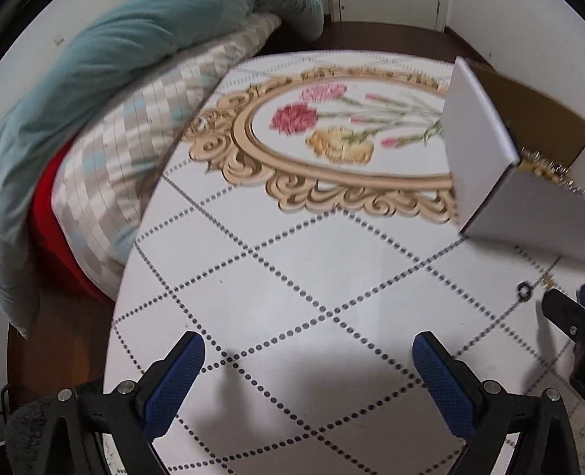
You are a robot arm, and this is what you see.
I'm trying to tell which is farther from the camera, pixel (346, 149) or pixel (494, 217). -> pixel (346, 149)
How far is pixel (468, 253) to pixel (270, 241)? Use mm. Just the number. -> 127
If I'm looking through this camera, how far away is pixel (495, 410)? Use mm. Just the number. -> 42
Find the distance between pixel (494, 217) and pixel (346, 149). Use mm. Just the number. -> 116
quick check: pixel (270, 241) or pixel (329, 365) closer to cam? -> pixel (329, 365)
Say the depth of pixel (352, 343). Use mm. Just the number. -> 123
